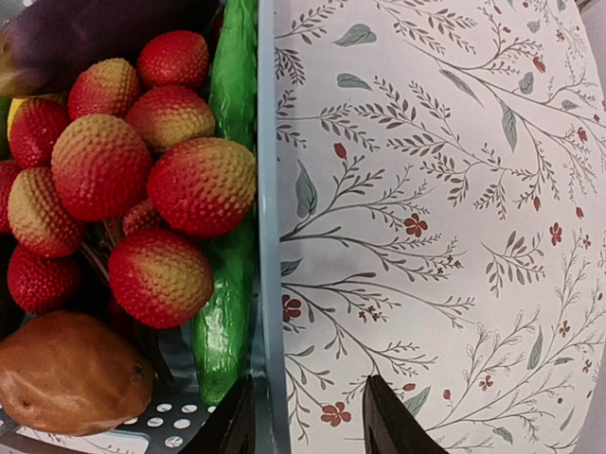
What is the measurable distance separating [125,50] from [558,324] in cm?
33.9

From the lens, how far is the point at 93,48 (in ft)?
0.359

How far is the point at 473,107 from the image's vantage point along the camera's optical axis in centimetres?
19.8

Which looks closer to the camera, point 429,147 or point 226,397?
point 226,397

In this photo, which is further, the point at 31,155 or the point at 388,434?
the point at 31,155

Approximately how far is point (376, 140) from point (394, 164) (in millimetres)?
18

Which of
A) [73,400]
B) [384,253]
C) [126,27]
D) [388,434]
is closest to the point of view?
[388,434]

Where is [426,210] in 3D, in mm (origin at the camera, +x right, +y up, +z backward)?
(75, 9, -189)

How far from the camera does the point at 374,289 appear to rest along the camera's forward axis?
0.601 ft

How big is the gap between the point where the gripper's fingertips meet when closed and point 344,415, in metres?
0.109

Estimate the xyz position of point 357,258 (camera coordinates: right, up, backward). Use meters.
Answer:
(0.031, -0.019, -0.184)

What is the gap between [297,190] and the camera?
183mm

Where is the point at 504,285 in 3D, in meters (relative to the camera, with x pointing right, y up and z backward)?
(0.138, -0.041, -0.191)

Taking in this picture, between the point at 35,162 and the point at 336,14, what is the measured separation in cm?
20.5

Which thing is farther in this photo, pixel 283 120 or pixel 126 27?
pixel 283 120

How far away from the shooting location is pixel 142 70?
121mm

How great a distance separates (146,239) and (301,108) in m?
0.129

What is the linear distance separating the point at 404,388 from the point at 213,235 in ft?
0.512

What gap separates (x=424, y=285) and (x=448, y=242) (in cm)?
3.1

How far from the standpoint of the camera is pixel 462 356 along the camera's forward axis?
185mm

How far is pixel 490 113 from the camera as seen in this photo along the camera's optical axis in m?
0.199

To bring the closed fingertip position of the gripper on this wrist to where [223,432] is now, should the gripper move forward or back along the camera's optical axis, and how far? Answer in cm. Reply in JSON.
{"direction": "back", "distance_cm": 3.1}

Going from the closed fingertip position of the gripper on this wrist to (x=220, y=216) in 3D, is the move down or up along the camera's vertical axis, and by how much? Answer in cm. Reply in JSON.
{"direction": "up", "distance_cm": 5.5}

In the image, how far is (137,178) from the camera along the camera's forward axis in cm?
9.7

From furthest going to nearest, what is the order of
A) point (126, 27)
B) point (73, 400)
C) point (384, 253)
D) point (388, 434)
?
point (384, 253) > point (126, 27) > point (73, 400) > point (388, 434)

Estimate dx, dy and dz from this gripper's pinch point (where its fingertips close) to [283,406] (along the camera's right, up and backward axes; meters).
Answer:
(-0.008, -0.005, 0.001)

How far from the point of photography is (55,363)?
0.300 ft
